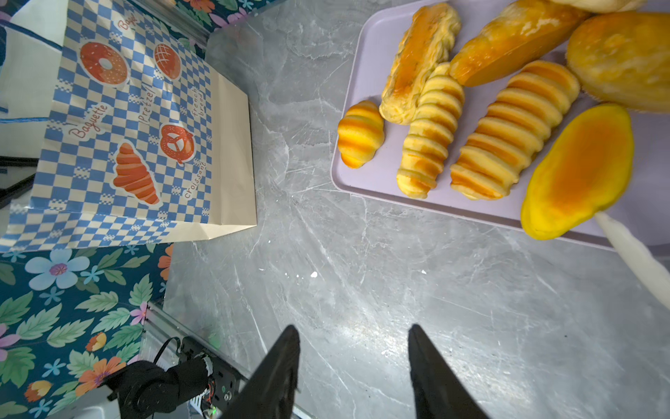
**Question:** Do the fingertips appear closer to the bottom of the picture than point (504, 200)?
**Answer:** yes

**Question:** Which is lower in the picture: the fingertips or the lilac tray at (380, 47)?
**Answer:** the fingertips

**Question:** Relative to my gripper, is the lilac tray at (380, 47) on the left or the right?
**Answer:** right

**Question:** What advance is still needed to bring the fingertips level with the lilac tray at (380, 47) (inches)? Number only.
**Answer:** 14.7

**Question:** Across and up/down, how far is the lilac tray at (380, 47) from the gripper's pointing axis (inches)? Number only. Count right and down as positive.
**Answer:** 2.1, -5.0

